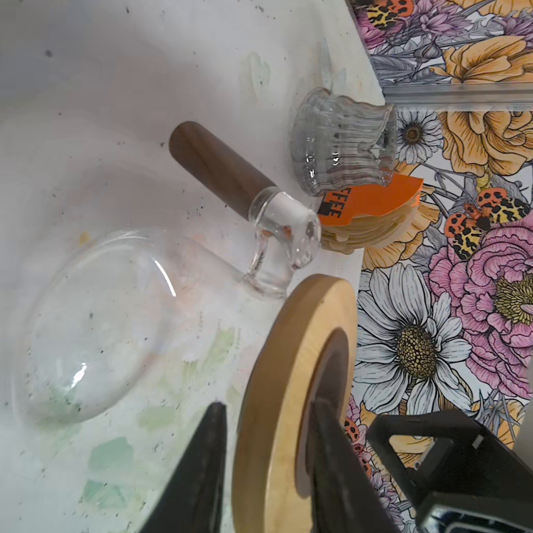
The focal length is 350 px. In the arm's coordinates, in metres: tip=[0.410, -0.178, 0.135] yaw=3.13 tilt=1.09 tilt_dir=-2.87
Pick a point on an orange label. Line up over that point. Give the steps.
Orange label: pixel (357, 201)
Going straight down, the gripper lands at: (13, 321)
Gap right in the image ≈ 0.387 m
Gap up in the image ≈ -0.003 m
Image right, in the arm's axes = (cos(yaw), sin(yaw)) = (cos(3.13), sin(3.13)) = (-1.000, 0.012)
Image up, in the arm's axes = (-sin(yaw), cos(yaw)) = (-0.012, -1.000)
Move = gap right × image right + gap up × image up = 0.387 × (-1.000, 0.012) + (-0.003) × (-0.012, -1.000) = (-0.387, 0.008) m
Goal = tip + move = (0.410, -0.178) + (-0.387, 0.008) = (0.023, -0.170) m
Distance to move = √((-0.387)² + 0.008²) = 0.387 m
Lined up to begin with (within 0.02 m)? 0.387 ≥ 0.02, so no
